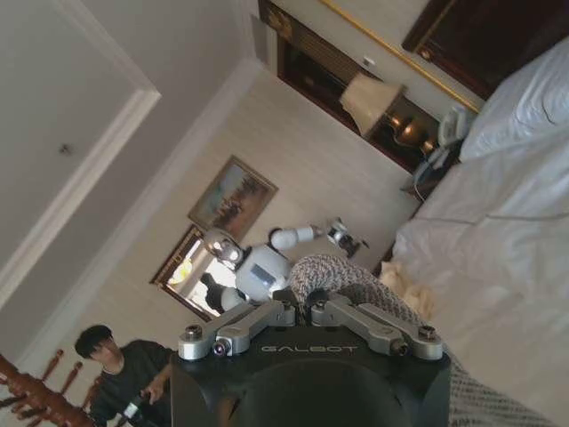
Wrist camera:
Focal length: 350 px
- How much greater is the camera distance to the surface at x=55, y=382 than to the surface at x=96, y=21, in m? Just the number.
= 1.83
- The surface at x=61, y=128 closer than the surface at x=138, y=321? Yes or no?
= yes
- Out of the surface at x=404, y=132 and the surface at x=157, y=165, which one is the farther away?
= surface at x=157, y=165
